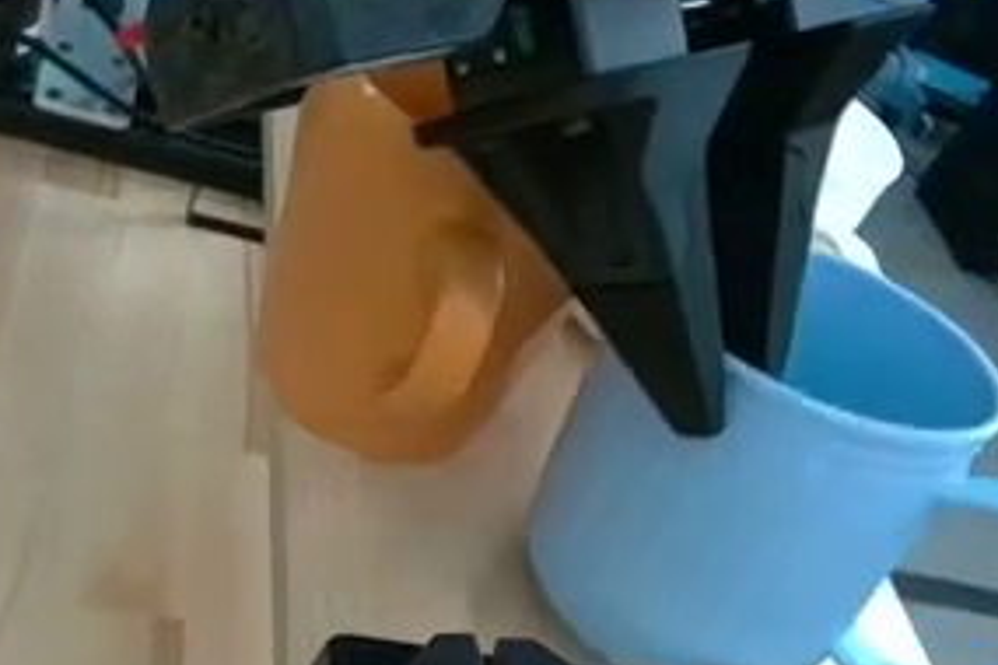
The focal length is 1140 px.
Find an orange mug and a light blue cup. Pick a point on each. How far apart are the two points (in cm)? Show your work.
Orange mug: at (414, 288), depth ≈ 26.6 cm
Light blue cup: at (716, 544), depth ≈ 24.2 cm
Gap in the image plane ≈ 8.6 cm
Depth gap = 26.6 − 24.2 = 2.4 cm
Total distance = √(gap in the image plane² + depth gap²) = √(8.6² + 2.4²) = 8.9 cm
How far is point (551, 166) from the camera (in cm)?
20.8
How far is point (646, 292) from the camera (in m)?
0.209
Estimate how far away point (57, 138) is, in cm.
60.5
